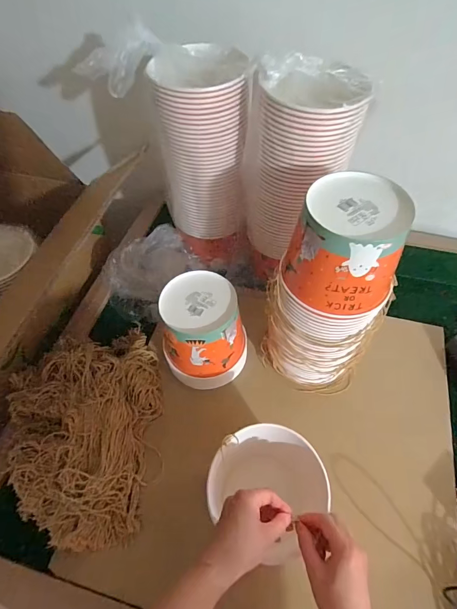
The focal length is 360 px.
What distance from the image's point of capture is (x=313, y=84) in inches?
20.05

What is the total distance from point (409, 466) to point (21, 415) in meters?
0.68

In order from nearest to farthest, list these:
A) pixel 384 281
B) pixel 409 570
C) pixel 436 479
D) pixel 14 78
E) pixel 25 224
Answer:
pixel 384 281
pixel 409 570
pixel 436 479
pixel 25 224
pixel 14 78

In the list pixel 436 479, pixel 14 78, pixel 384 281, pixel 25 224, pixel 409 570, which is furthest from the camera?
pixel 14 78

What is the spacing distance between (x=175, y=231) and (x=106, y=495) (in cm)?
52.5

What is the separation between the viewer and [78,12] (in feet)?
3.35

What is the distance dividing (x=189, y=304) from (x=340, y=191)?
0.954 ft

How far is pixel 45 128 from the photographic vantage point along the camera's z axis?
42.85 inches

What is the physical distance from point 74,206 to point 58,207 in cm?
4.1

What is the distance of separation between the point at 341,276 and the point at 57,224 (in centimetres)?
61.0

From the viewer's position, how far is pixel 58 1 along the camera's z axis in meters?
0.97

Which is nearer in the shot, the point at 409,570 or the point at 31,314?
the point at 409,570

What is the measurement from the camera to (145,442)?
62.7 cm

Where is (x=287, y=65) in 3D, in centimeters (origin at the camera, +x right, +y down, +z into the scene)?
(8.4, -33.8, 50.4)

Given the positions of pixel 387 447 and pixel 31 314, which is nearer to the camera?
pixel 387 447

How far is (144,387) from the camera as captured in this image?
665 mm

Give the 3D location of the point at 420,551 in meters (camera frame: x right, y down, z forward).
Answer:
(0.288, 0.372, 0.538)

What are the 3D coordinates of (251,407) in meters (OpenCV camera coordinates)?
(0.043, 0.190, 0.663)

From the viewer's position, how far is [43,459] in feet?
1.86

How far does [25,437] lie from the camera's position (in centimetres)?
61.8

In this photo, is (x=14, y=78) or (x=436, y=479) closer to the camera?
(x=436, y=479)

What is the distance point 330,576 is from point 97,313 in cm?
62.9

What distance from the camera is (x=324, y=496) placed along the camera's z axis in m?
0.59
